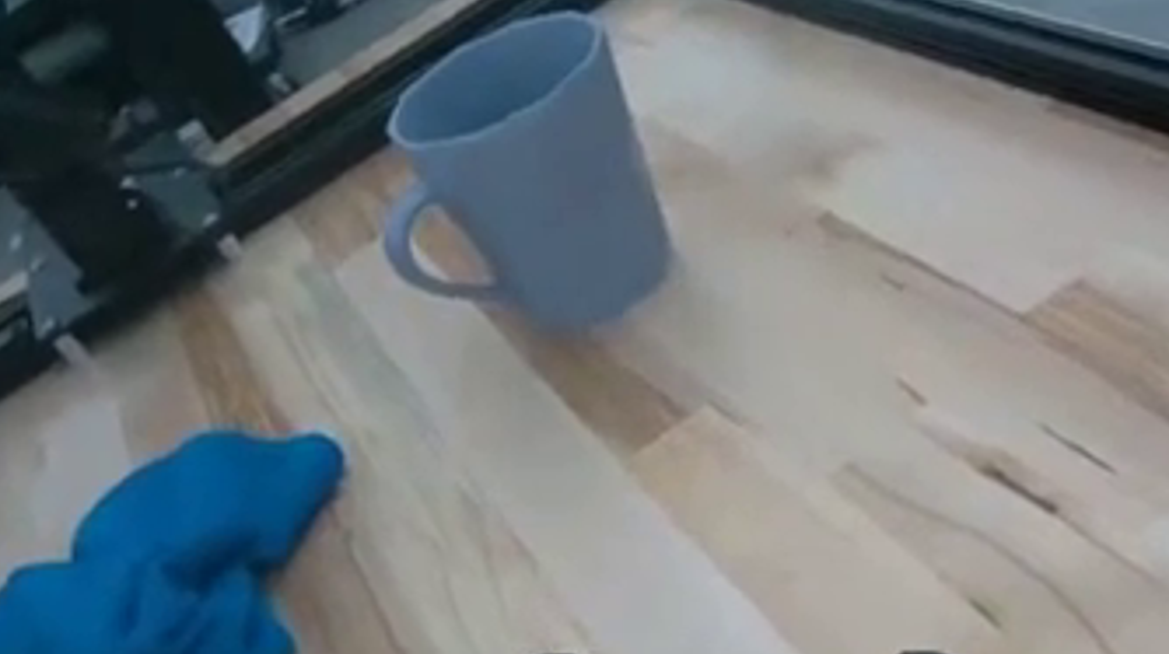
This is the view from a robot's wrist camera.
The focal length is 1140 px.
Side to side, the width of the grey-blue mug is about 10.0 cm.
